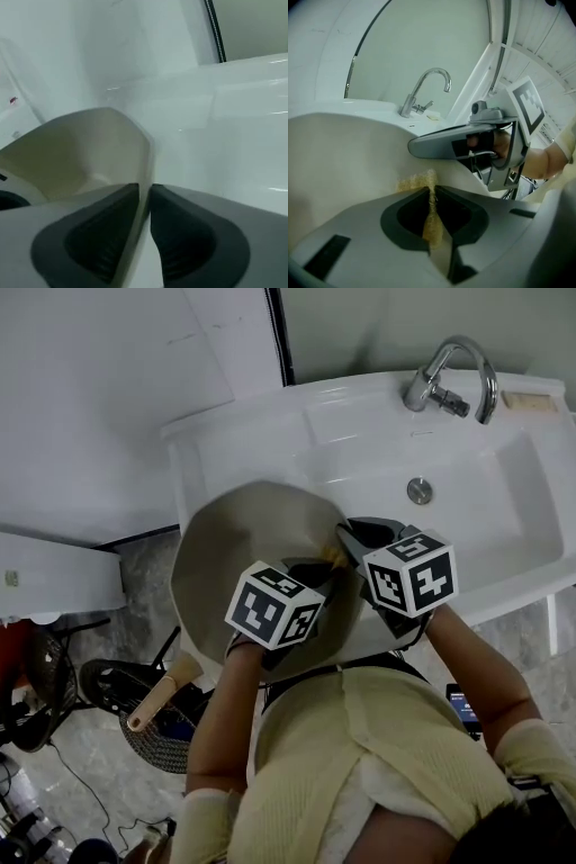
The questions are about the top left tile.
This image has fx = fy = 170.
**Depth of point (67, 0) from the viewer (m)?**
Roughly 0.320 meters.

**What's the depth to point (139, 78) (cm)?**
Roughly 38.8 centimeters.

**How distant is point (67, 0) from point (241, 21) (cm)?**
Roughly 45.3 centimeters.

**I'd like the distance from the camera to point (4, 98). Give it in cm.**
Roughly 76.1 centimeters.

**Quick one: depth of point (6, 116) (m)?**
Roughly 0.769 meters.

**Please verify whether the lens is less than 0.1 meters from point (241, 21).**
No.

